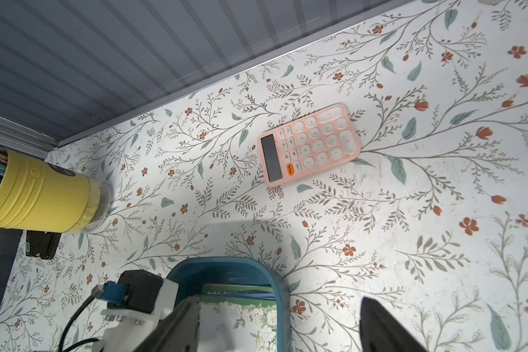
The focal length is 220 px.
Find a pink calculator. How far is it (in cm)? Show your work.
Location: (316, 142)
Opposite edges: (262, 164), (353, 128)
Apparent span = √((353 − 262)² + (164 − 128)²) = 98 px
True span ≈ 14.1 cm
Depth = focal length × true span ÷ apparent span = 220 × 14.1 ÷ 98 = 31.7 cm
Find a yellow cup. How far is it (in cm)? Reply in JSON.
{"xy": [47, 198], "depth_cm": 35.3}
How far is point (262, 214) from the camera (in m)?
0.329
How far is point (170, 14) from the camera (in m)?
0.375
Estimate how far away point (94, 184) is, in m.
0.430
